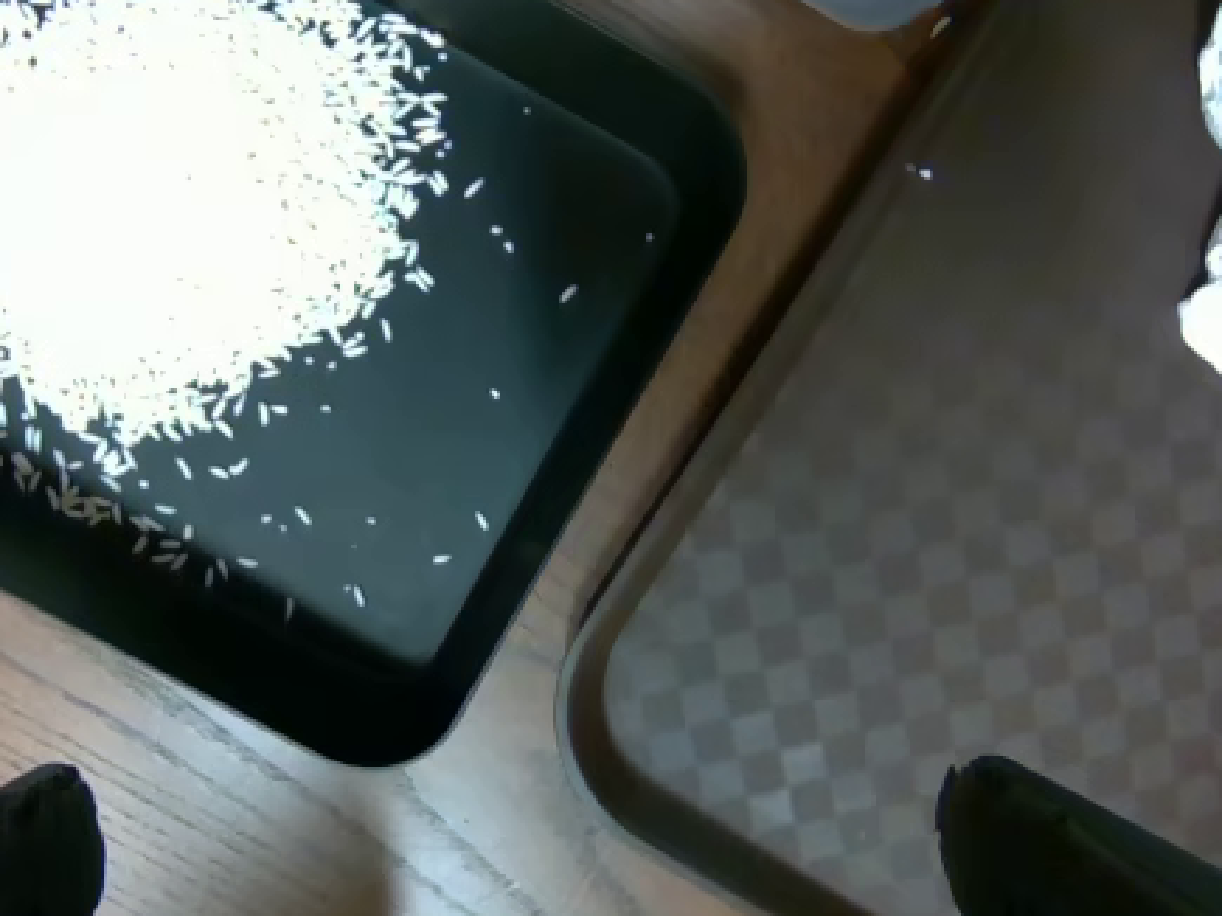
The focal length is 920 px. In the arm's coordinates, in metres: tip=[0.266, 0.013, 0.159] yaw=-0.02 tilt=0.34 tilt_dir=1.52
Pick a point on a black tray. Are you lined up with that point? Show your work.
Black tray: at (596, 139)
Spot straight below the gripper: (504, 540)
Offset right in the picture ≈ 0.024 m
Offset up in the picture ≈ 0.110 m
Picture right, in the arm's axes = (cos(yaw), sin(yaw)) = (cos(-0.02), sin(-0.02)) = (1.000, -0.020)
Picture up, in the arm's axes = (-sin(yaw), cos(yaw)) = (0.020, 1.000)
Move = offset right * picture right + offset up * picture up = 0.024 * (1.000, -0.020) + 0.110 * (0.020, 1.000) = (0.026, 0.110) m
Goal = tip + move = (0.266, 0.013) + (0.026, 0.110) = (0.292, 0.123) m
Distance to move = sqrt(0.026^2 + 0.110^2) = 0.113 m
Lined up (within 0.02 m)? 0.113 >= 0.02, so no
